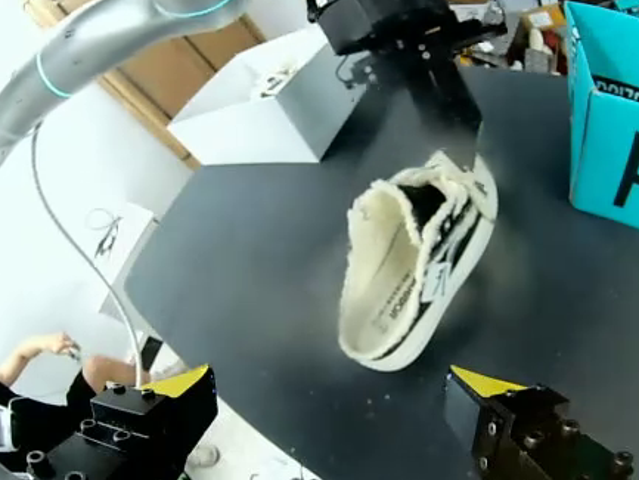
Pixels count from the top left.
I want to know how far the spot at pixel [346, 11] is from the camera. (in m) Digits only.
Answer: 0.129
How far would I have to move to get from the spot at pixel [106, 158] to the spot at pixel [546, 238] in a straight line? (in m) Digits only.
Answer: 1.564
So how far away from us is the spot at pixel [129, 126] in this picture? (in m) Digits only.
Answer: 1.201
Tell which is farther away: the spot at pixel [561, 68] or the spot at pixel [470, 400].
Answer: spot at pixel [561, 68]
How far does the camera sit from the spot at pixel [90, 315]? (in m) Digits only.
Answer: 1.254
